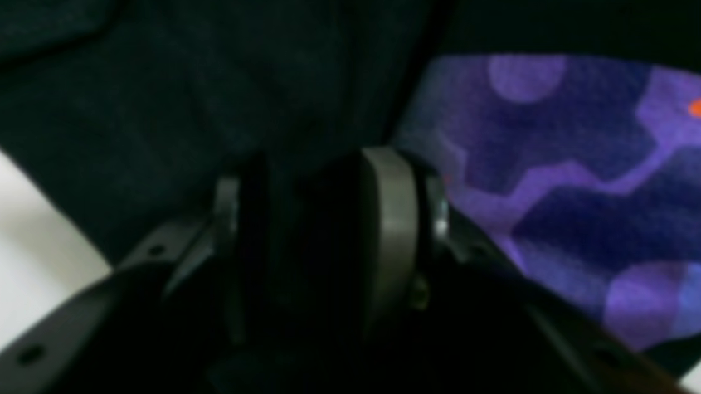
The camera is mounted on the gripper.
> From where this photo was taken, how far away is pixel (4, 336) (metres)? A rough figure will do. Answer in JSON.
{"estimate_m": 0.13}
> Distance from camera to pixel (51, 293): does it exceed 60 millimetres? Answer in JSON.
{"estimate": true}
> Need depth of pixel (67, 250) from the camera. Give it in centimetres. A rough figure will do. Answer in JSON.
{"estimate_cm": 13}
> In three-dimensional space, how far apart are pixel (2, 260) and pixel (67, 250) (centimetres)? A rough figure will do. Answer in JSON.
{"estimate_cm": 2}
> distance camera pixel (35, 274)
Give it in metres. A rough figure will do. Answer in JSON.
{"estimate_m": 0.13}
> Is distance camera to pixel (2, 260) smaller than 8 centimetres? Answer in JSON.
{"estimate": false}
